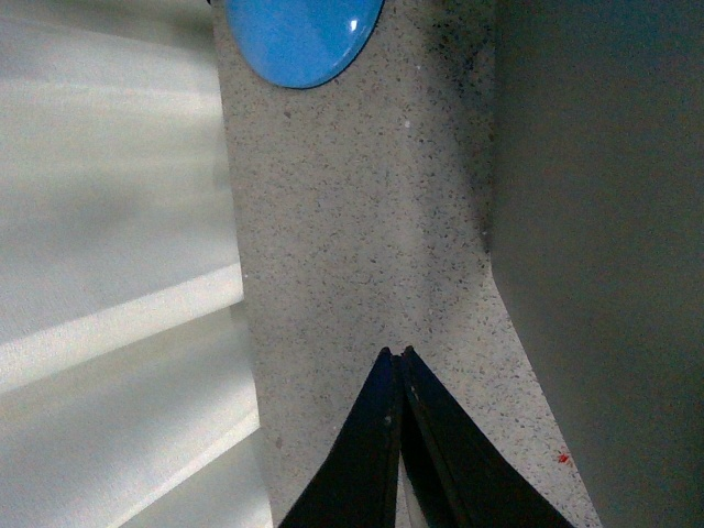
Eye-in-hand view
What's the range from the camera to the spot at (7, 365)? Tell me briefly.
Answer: Around 257 millimeters.
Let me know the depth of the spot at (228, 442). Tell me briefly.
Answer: About 414 millimeters from the camera.
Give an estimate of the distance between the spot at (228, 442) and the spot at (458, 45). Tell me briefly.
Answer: Around 379 millimeters, point to point.
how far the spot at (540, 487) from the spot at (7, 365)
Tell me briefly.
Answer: Somewhere around 333 millimeters.
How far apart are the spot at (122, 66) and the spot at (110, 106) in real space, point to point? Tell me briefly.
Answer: About 29 millimeters apart.
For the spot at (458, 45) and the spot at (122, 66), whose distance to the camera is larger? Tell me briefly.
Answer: The spot at (122, 66) is further away.
